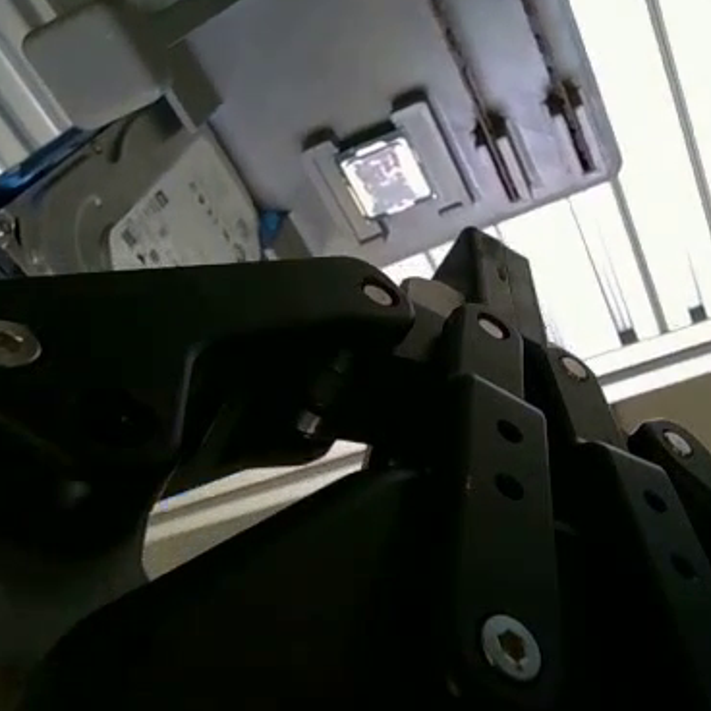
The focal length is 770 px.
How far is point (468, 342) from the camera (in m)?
0.111
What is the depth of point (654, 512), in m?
0.089
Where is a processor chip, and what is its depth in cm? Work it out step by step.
Location: (381, 170)
Opposite edges: (370, 143), (401, 212)
Size in pixels = √((401 − 370)² + (212 − 143)²) = 76 px
Physical size ≈ 3.5 cm
Depth = focal length × physical size ÷ size in pixels = 770 × 3.5 ÷ 76 = 35.5 cm
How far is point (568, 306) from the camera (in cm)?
41.1
